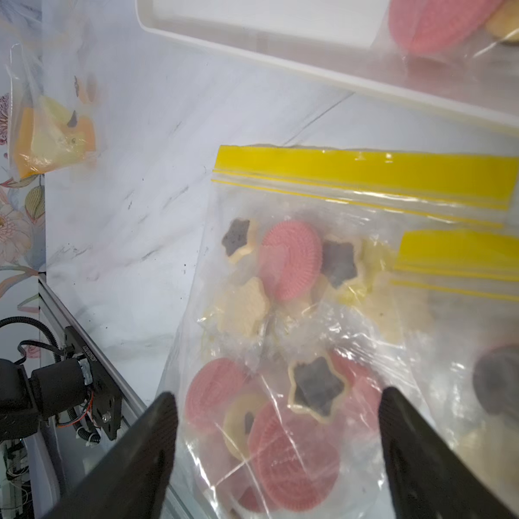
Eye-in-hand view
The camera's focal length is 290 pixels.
The horizontal and vertical correction to target the yellow zip strip seen at (281, 191) is 0.1 inches to the right and 1.5 inches up.
Taken left-right from the claw, the ziploc bag seen at (287, 354) is located 0.3 inches to the right.
